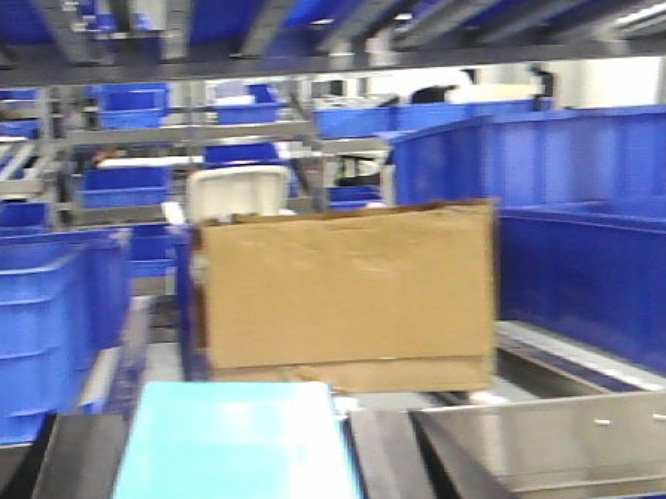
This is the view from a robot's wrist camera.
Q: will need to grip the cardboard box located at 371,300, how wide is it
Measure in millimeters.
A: Approximately 184 mm.
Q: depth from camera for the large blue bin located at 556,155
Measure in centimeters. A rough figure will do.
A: Approximately 102 cm.
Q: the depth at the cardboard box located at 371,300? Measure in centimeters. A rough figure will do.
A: Approximately 75 cm.
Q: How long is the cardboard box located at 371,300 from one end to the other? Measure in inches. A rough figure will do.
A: Approximately 11 in.
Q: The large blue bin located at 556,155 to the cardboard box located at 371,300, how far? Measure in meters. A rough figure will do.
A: Approximately 0.46 m.
